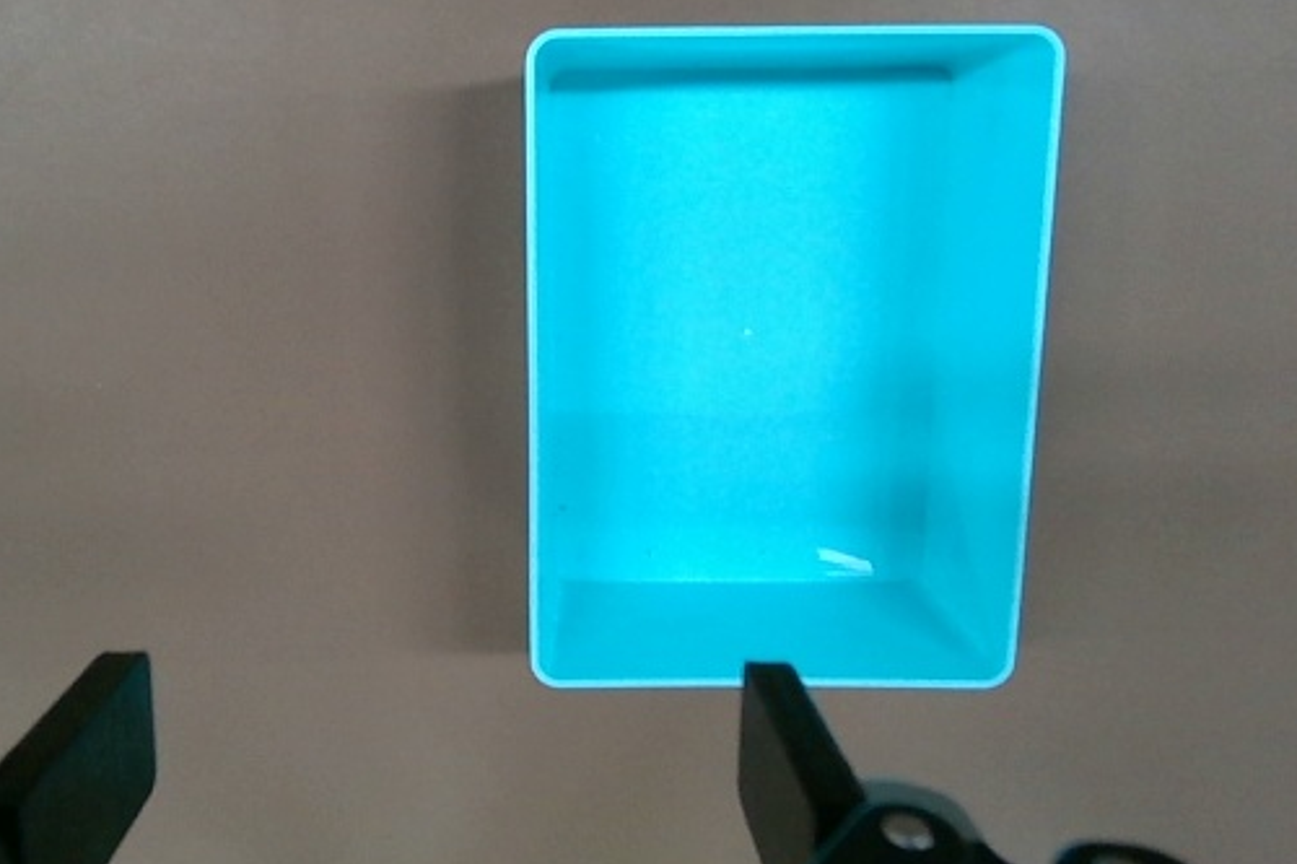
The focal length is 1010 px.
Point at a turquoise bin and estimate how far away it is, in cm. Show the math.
Location: (789, 224)
Opposite edges: (530, 356), (1041, 356)
Size in pixels = 1041 − 530 = 511 px
Real size ≈ 25.7 cm
Distance from the camera = focal length × real size ÷ size in pixels = 1010 × 25.7 ÷ 511 = 50.8 cm
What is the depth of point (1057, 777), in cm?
59.9
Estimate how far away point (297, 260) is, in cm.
56.5
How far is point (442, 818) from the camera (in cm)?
61.8
